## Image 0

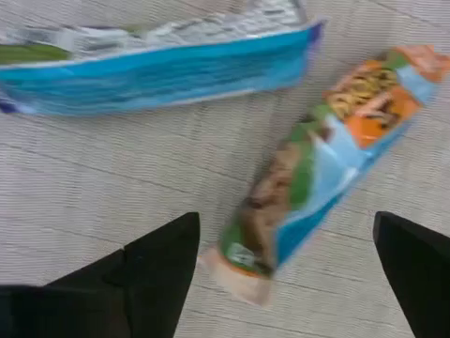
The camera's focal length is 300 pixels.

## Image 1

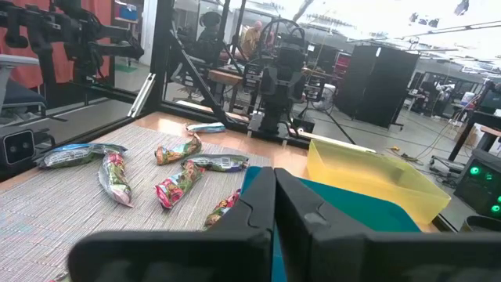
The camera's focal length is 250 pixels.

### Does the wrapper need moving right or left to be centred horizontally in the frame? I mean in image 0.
left

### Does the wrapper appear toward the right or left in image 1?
left

